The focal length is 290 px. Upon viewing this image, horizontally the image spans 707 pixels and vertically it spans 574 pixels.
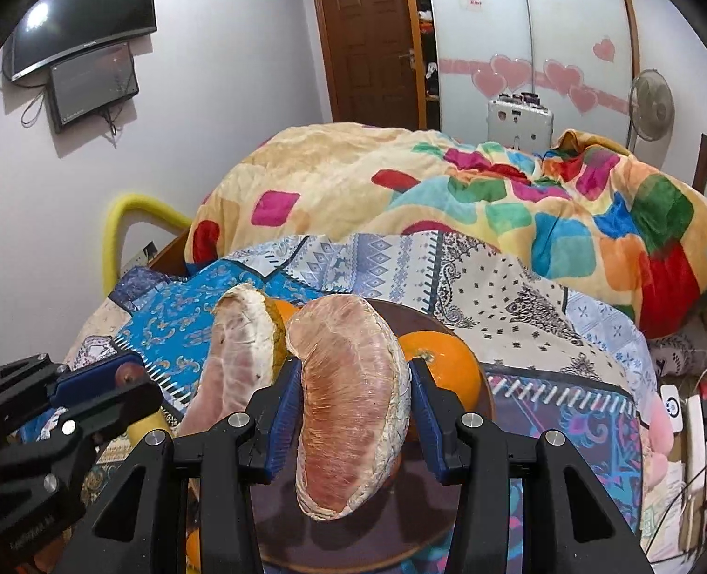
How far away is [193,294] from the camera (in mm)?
293

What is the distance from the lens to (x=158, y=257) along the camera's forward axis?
1.886 feet

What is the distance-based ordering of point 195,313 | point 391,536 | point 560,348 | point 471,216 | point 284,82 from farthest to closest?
point 284,82 → point 471,216 → point 195,313 → point 560,348 → point 391,536

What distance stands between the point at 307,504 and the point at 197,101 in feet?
5.573

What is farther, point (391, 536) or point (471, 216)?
point (471, 216)

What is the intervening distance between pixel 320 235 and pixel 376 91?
2.321 meters

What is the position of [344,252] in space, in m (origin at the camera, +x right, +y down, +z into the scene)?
(-0.012, -0.046, 0.388)

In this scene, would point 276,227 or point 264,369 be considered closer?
point 264,369

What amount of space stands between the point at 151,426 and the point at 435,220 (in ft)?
1.226

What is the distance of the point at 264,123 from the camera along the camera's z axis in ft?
5.574

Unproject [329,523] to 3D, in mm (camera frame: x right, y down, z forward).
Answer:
(-13, 124, 113)

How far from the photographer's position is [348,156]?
655 mm

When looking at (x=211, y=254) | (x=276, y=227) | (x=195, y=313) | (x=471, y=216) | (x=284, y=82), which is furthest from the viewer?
(x=284, y=82)

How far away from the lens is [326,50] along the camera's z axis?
1.913 m

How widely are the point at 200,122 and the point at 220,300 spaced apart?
5.127ft

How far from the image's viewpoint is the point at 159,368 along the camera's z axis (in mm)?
218

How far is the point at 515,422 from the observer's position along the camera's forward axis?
15.0 cm

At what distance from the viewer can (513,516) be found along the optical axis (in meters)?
0.105

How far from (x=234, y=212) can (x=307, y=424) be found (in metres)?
0.586

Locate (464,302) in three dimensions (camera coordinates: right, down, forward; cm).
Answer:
(12.4, 1.7, 30.6)

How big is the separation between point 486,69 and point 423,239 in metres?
1.745

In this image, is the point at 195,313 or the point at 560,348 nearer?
the point at 560,348

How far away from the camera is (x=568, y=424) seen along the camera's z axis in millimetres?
137
